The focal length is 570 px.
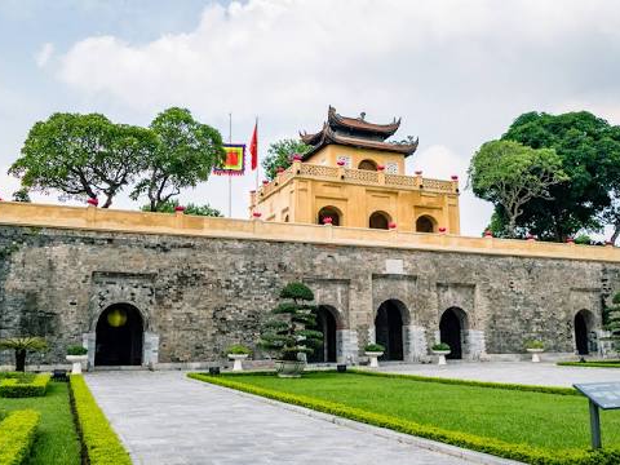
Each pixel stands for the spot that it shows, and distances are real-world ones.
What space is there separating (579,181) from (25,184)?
30648 mm

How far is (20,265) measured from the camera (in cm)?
1918

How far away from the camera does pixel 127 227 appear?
67.7 ft

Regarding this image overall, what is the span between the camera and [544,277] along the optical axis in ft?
89.0

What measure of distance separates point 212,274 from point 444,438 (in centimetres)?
1595

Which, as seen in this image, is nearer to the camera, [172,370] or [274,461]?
[274,461]

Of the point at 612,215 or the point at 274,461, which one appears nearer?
the point at 274,461

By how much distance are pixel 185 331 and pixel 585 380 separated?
13.1 metres

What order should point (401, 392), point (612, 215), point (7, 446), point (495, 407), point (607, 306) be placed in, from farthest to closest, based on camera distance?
point (612, 215)
point (607, 306)
point (401, 392)
point (495, 407)
point (7, 446)

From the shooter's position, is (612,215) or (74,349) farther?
(612,215)

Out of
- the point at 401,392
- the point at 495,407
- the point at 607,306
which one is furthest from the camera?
the point at 607,306

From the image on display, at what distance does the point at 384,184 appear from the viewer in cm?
3018

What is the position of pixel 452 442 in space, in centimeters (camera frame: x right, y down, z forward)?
(158, 232, 631)

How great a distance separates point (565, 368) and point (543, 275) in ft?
27.5

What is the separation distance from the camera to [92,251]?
20079mm

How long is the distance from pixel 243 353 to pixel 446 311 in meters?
11.1

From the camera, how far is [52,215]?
1987 cm

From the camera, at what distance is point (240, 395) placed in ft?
40.0

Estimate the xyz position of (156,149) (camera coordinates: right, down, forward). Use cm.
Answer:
(-726, -395, 2723)

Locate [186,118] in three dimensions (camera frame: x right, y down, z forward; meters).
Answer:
(-6.15, -5.70, 28.60)

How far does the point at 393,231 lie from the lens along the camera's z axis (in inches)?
972

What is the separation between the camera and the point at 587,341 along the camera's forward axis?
2852 centimetres

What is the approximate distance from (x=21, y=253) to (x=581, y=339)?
84.9ft
